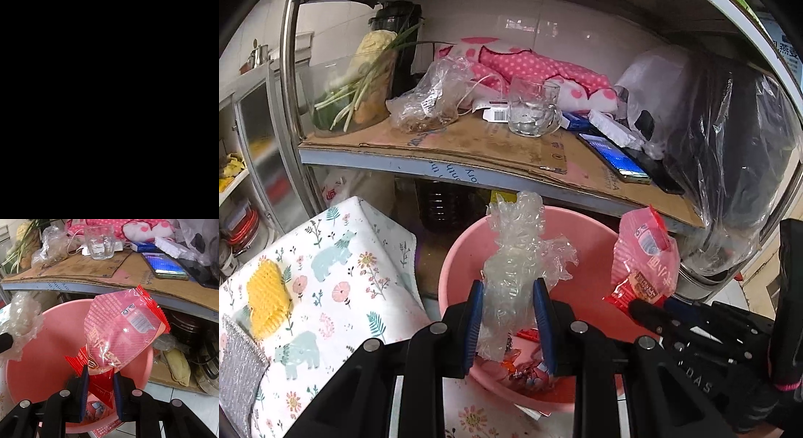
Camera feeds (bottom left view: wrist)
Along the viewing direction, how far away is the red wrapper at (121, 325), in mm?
115mm
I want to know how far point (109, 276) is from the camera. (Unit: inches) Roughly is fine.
10in
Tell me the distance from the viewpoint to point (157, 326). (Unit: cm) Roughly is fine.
12cm
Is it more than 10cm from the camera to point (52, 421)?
No
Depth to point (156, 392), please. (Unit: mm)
549mm
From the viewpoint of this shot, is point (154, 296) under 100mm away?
No
